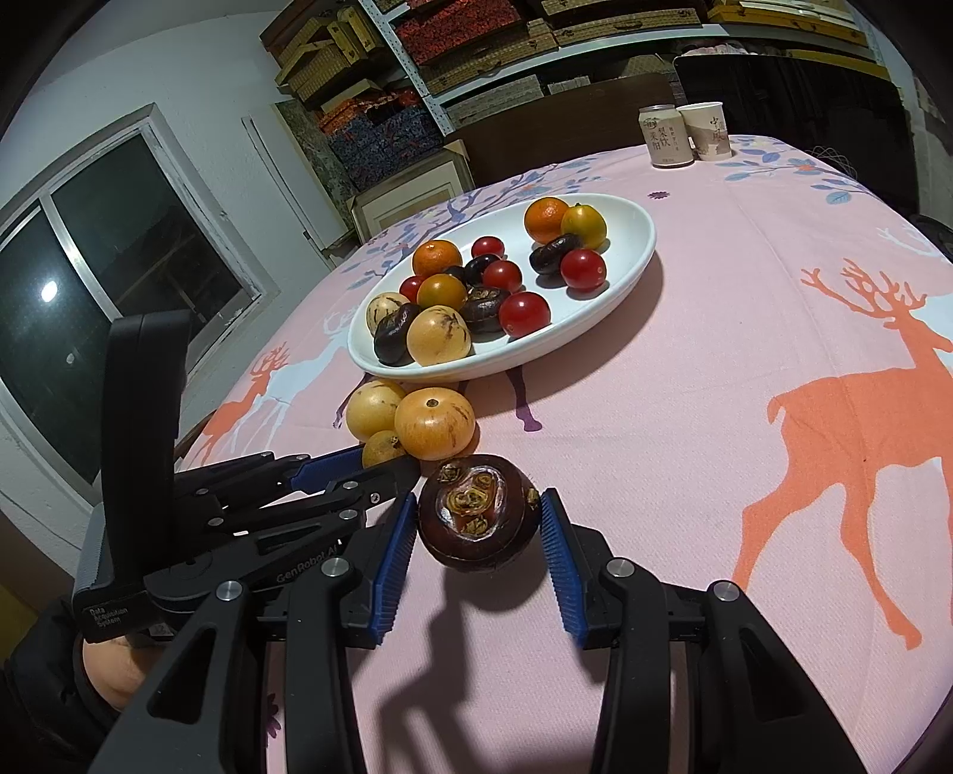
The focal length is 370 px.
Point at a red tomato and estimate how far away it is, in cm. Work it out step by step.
Pixel: (524, 312)
Opposite edges: (500, 323), (546, 302)
Apparent span = √((546 − 500)² + (323 − 302)²) = 51 px
Actual span ≈ 3.0 cm
Distance from the camera = focal length × actual span ÷ apparent span = 370 × 3.0 ÷ 51 = 21.8 cm
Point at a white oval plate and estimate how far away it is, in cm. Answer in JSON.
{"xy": [626, 253], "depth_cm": 23.9}
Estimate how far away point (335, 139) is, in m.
1.362
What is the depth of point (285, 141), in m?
1.191
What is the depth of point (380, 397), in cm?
21.3
